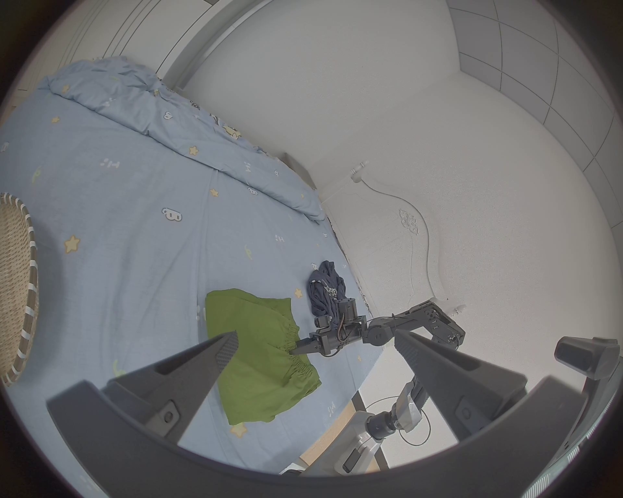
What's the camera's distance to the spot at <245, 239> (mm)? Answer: Maybe 510 mm.
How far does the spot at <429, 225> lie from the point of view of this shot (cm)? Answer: The camera is 101.9 cm from the spot at <429, 225>.
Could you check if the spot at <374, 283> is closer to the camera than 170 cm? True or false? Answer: True
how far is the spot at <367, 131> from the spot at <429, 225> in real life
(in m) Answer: Estimated: 1.225 m.
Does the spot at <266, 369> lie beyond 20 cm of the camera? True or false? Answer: True
